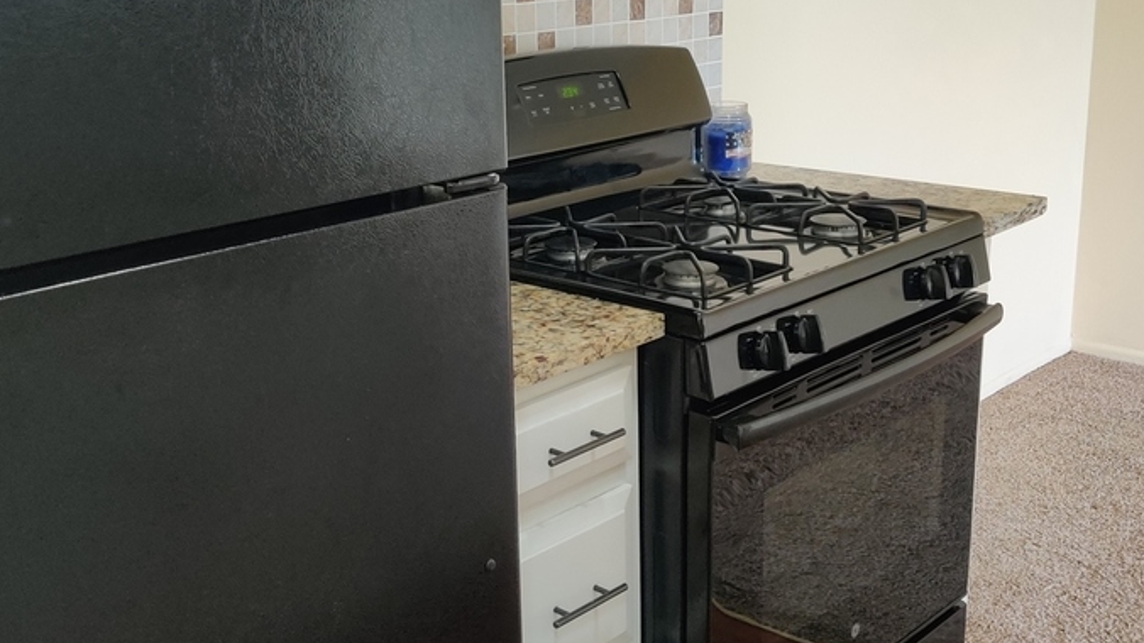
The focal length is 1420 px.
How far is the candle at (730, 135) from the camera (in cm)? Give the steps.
Edge pixels: (727, 102), (727, 179)
Real size ~ 15.1 cm
Size in the image = 179 - 102 = 77 px
Distance from the camera = focal length * real size / size in the image = 1420 * 15.1 / 77 = 278.5 cm
